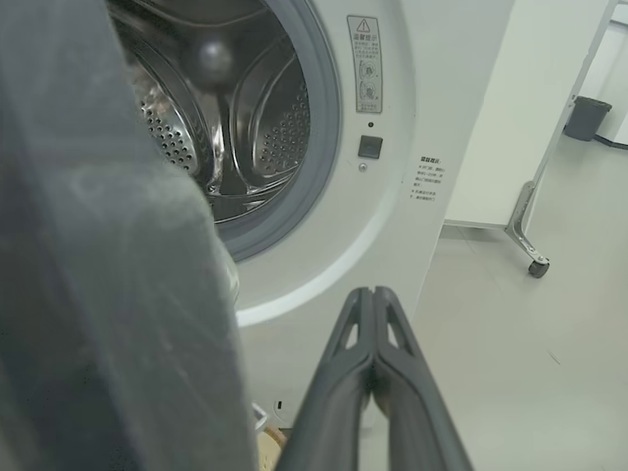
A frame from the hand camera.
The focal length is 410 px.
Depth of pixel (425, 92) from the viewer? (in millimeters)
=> Around 338 mm
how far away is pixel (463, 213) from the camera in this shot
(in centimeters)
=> Around 116 cm
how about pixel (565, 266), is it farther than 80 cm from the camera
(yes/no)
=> Yes
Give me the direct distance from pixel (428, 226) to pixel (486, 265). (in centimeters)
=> Around 80 cm
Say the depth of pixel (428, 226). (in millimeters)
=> Around 410 mm
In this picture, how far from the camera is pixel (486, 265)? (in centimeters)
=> Around 111 cm
